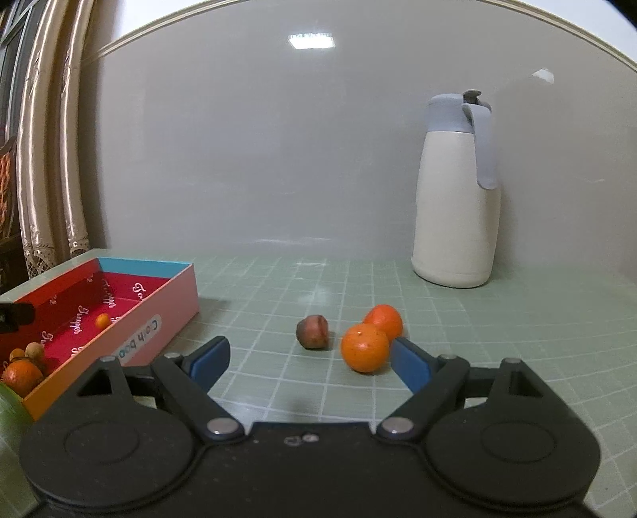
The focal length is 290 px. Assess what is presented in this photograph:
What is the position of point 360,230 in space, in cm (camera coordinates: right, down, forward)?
(8.7, -7.0, 50.8)

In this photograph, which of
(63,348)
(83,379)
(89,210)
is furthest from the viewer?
(89,210)

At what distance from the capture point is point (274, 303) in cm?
35.0

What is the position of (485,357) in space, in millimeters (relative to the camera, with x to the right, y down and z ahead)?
(161, 80, 231)

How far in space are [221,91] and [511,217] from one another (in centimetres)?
58.5

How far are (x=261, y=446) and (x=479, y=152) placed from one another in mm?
341

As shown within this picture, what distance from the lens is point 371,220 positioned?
1.637ft

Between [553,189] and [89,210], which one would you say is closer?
[553,189]

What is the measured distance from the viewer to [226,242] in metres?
0.571

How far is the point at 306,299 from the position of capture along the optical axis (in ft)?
1.176

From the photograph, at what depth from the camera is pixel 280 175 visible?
1.660ft

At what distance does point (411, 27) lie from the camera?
1.197 ft

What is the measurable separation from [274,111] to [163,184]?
28.3 cm

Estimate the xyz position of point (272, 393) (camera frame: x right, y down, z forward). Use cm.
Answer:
(-2.9, 9.2, 20.7)

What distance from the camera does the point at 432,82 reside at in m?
0.396

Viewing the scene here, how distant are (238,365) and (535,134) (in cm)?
58.2

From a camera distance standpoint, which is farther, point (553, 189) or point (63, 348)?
point (553, 189)

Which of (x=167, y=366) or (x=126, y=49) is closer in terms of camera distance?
(x=167, y=366)

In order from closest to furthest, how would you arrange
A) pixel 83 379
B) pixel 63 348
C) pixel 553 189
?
pixel 83 379 < pixel 63 348 < pixel 553 189

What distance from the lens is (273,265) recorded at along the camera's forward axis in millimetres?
465

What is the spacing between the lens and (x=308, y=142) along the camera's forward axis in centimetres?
47.8

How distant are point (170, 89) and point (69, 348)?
0.533 metres

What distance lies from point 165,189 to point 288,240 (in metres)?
0.296
